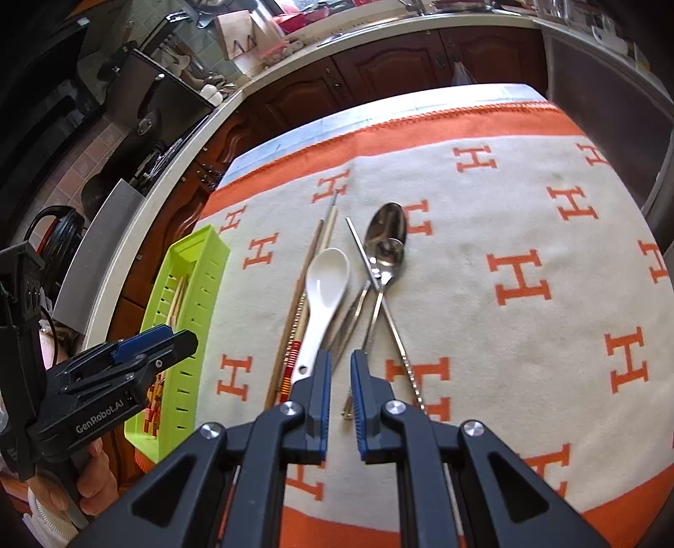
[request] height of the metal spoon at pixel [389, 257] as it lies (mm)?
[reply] 19
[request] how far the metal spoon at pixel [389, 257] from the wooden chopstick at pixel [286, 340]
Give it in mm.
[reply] 112
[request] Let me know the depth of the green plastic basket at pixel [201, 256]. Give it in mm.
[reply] 276
